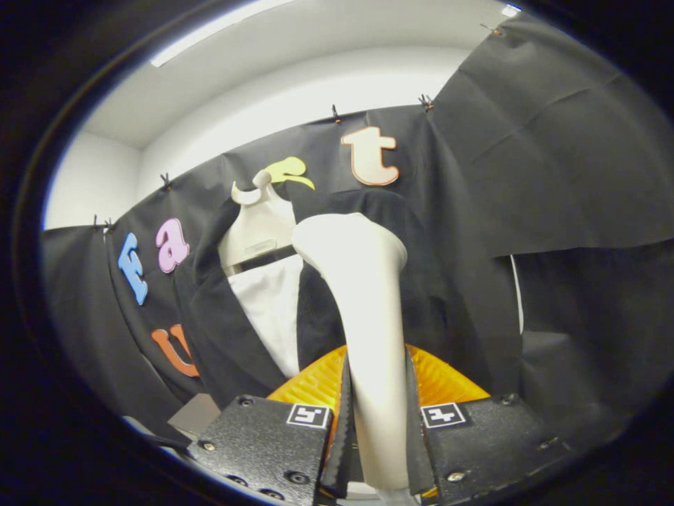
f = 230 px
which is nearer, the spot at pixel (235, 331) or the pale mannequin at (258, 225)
the spot at pixel (235, 331)
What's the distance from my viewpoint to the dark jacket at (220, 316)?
24.1 centimetres
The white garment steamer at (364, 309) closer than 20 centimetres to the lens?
yes
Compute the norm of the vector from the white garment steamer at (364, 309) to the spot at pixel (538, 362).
87.0 centimetres
